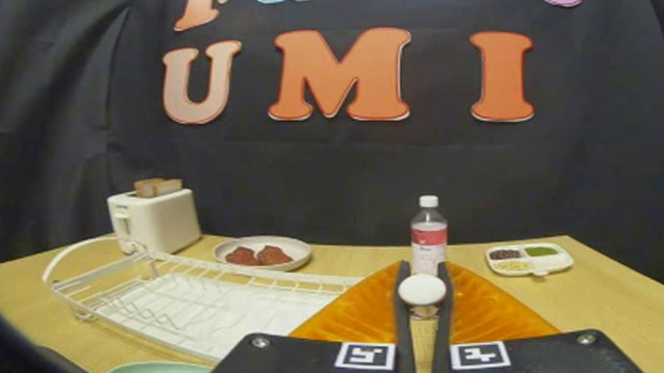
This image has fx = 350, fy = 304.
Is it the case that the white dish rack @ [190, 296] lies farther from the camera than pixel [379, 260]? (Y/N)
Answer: N
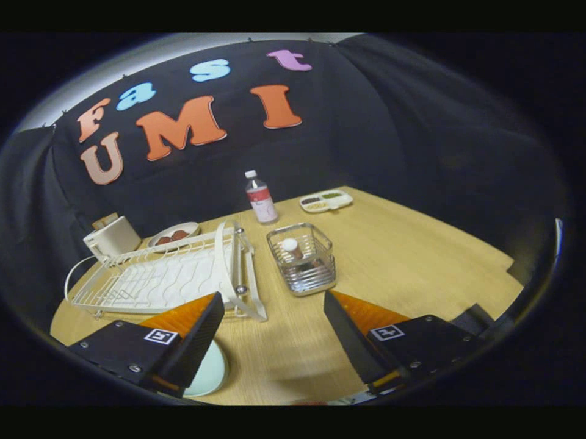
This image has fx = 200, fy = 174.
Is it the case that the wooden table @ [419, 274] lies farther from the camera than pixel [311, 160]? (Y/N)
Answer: N
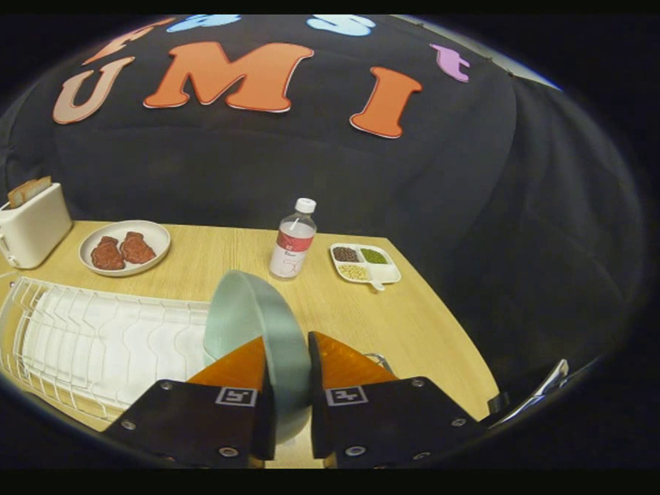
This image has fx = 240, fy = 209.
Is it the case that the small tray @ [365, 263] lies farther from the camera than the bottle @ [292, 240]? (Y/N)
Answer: Y
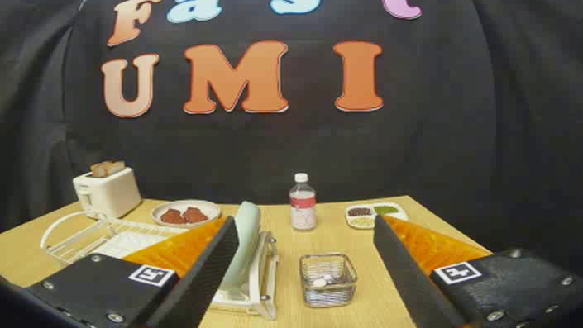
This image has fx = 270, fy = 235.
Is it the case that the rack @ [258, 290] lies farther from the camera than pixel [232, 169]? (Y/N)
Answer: N
